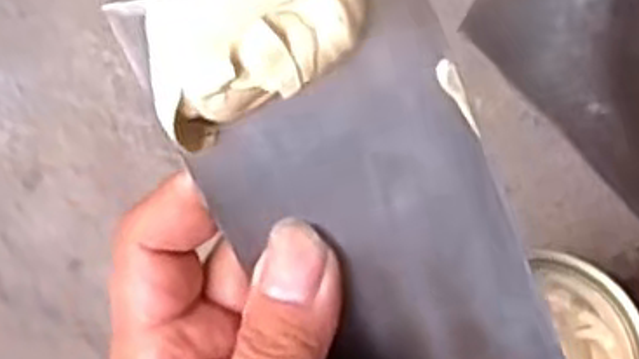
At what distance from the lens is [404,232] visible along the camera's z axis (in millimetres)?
265

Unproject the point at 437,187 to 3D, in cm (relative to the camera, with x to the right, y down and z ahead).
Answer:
(2.8, 0.2, 25.5)

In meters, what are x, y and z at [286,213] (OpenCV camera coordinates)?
(-0.008, 0.008, 0.270)

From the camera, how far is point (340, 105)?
25.2 centimetres

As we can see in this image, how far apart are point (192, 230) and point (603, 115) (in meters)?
0.111

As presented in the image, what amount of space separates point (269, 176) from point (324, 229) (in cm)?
1.9

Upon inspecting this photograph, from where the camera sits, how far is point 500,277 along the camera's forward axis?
26.4 centimetres

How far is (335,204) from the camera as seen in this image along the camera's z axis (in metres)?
0.267

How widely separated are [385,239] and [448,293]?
2.1 cm

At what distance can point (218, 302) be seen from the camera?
0.287m

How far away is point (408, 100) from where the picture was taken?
24.5 cm

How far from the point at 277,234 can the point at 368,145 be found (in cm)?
3.6

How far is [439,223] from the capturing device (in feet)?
0.854

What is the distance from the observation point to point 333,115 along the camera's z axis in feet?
0.833

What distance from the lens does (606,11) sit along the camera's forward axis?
28.1 centimetres

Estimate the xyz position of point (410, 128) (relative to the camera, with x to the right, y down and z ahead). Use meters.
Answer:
(0.021, -0.012, 0.249)
